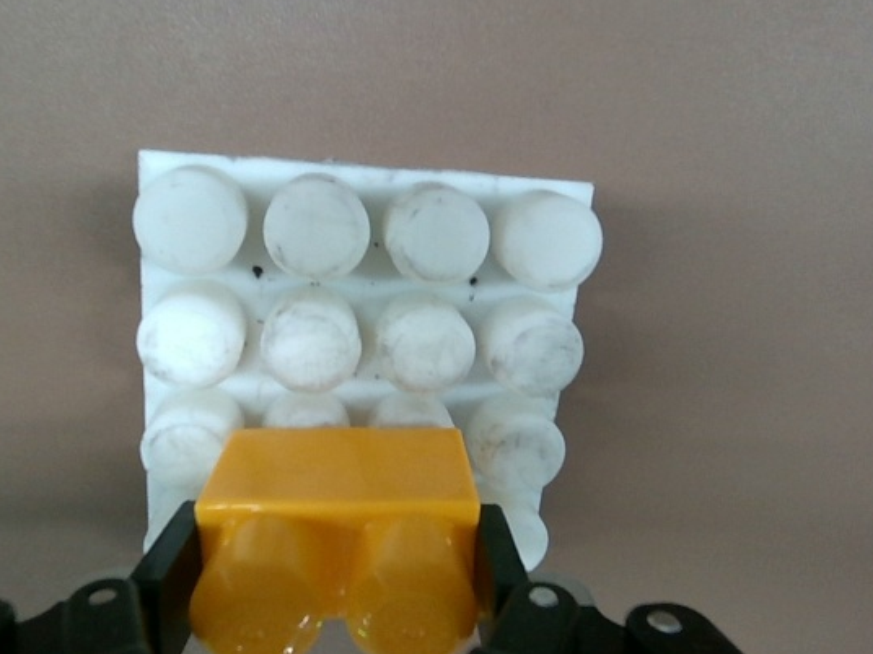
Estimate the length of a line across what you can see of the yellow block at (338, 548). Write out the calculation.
Physical size ≈ 5.9 cm
Opposite edges: (202, 551), (476, 546)
Apparent size = sqrt((476 - 202)^2 + (551 - 546)^2) = 274 px
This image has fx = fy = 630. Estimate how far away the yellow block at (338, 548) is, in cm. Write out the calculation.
Depth = focal length * physical size / apparent size = 630 * 5.9 / 274 = 13.6 cm
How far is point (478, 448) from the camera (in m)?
0.191
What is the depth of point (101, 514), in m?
0.201
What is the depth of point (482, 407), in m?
0.193
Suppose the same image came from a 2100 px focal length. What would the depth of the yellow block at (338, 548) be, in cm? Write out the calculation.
Depth = focal length * physical size / apparent size = 2100 * 5.9 / 274 = 45.2 cm
